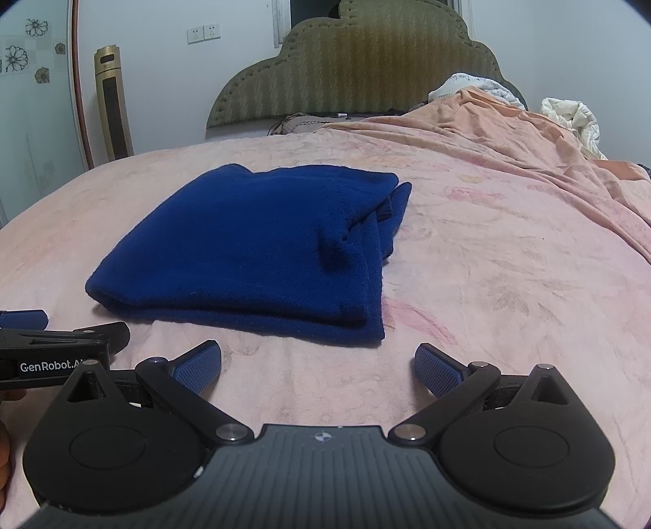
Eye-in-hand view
When pixel (398, 278) and pixel (424, 228) are compared by camera distance, the farther is pixel (424, 228).
The camera depth at pixel (298, 265) is eight inches.
From where the picture was taken, pixel (135, 132) is about fifty inches away.
The camera depth at pixel (269, 93) is fifty-two inches.
